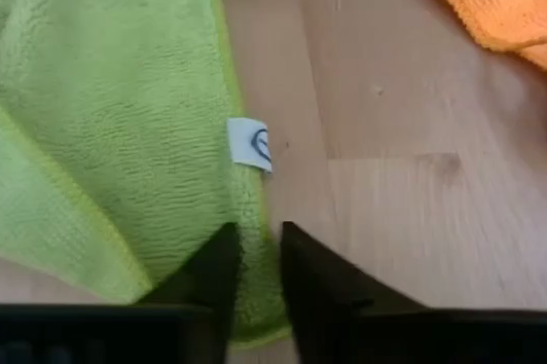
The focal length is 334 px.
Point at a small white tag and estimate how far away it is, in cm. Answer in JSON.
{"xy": [248, 145], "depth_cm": 11.0}
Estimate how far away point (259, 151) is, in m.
0.11
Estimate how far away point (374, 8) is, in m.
0.12
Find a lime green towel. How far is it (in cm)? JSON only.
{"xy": [92, 148], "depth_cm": 12.0}
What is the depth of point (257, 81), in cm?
12.1
